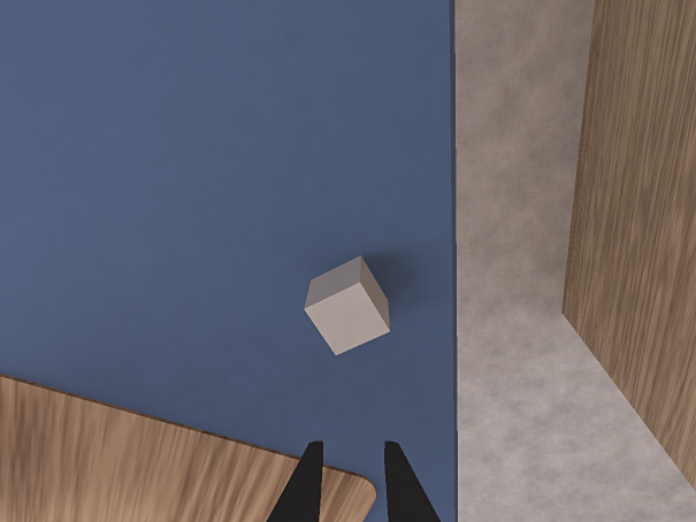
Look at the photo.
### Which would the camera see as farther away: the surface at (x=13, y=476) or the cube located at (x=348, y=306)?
surface at (x=13, y=476)

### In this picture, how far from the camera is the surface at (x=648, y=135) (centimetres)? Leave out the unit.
55.0

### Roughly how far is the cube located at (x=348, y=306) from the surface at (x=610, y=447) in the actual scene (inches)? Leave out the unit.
43.9

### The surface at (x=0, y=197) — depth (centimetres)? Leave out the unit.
16.4

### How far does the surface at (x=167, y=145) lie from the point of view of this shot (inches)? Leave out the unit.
6.1

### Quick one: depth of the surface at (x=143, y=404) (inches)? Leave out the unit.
8.0

